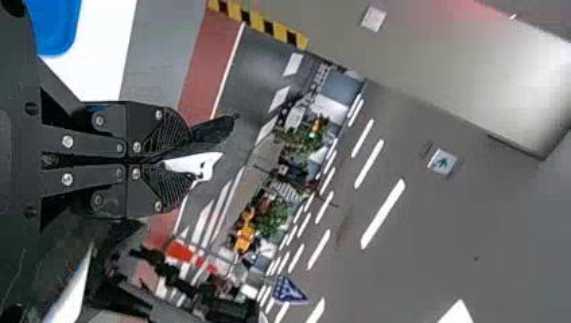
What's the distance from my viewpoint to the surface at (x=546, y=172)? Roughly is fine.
2.0 m

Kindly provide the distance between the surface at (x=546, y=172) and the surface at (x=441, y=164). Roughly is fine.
1.1 m

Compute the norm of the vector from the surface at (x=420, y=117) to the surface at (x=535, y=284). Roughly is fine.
3.7 m

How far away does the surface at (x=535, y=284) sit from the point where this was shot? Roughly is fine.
1.7 m

